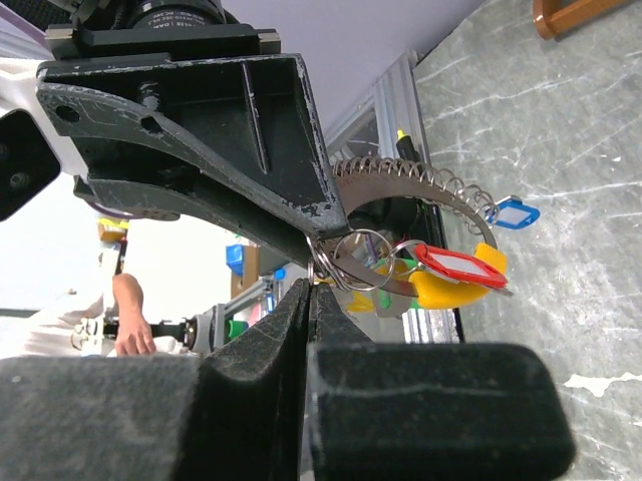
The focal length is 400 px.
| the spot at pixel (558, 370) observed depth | 38.2 centimeters |
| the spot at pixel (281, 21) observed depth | 62.3 centimeters |
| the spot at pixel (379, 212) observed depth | 50.2 centimeters |
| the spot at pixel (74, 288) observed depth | 252.4 centimeters |
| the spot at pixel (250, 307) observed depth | 105.1 centimeters |
